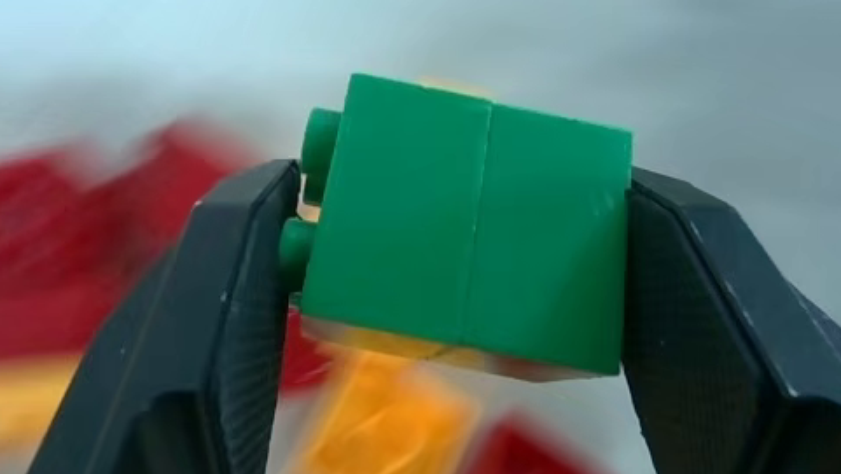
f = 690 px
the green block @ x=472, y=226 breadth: 42mm
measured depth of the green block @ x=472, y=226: 87mm
